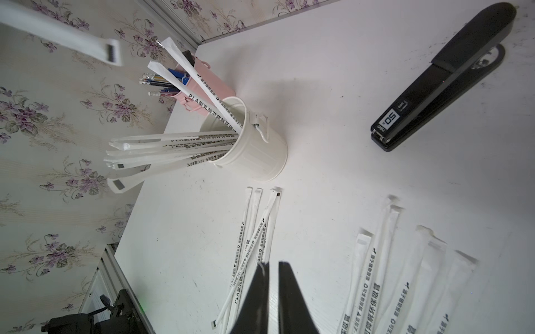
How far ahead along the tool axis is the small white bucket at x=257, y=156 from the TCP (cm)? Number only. 18.4
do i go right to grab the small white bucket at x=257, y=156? No.
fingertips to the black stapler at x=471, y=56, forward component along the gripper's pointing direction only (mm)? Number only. 142
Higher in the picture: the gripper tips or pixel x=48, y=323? The gripper tips.
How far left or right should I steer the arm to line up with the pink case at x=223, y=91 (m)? left 0.108
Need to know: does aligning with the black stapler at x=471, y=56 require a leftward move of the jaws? No.
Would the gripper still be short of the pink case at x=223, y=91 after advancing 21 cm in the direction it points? Yes.
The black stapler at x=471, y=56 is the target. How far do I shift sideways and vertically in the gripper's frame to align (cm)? right 19.0, up 9.5
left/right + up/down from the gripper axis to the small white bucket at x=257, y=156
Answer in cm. left 1.9, down 2.1
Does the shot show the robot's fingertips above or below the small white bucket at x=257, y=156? Below.
